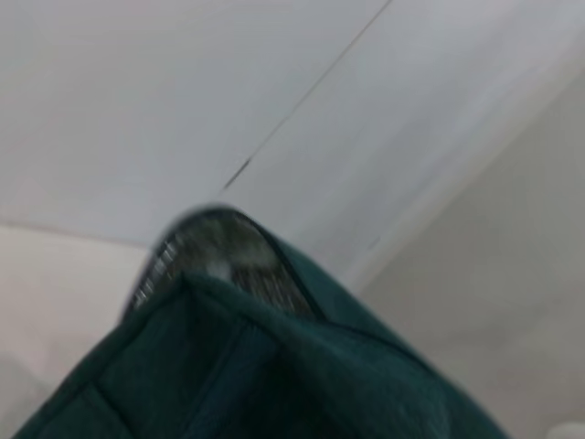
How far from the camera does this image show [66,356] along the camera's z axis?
0.395 metres

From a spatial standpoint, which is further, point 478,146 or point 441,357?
point 441,357

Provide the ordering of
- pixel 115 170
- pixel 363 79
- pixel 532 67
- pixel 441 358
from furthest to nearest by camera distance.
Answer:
pixel 441 358, pixel 532 67, pixel 363 79, pixel 115 170

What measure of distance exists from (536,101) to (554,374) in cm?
71.2

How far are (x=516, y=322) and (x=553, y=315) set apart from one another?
0.092 m

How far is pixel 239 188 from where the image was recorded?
0.678 meters

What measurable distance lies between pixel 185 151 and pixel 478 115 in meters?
0.773

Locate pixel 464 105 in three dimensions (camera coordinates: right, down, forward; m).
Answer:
(0.325, -0.213, 1.024)

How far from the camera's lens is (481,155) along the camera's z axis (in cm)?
142.3

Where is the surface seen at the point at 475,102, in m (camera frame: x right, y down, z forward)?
(0.354, -0.224, 1.053)

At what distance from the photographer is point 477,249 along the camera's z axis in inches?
62.23

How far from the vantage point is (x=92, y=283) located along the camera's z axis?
495 mm

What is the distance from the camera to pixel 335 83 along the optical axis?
0.644 meters

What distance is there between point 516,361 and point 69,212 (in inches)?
53.29

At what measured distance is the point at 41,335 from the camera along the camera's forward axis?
15.45 inches

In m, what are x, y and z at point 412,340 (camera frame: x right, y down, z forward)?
(0.364, 0.344, 1.618)

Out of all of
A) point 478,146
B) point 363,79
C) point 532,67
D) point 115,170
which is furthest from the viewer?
point 478,146

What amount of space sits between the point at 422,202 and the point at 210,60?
98.7cm

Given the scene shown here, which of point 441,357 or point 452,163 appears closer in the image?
point 452,163

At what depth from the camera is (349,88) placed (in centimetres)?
67.8

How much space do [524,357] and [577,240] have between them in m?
0.343

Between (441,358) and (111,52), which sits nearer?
(111,52)

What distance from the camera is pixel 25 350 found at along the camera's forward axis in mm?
368
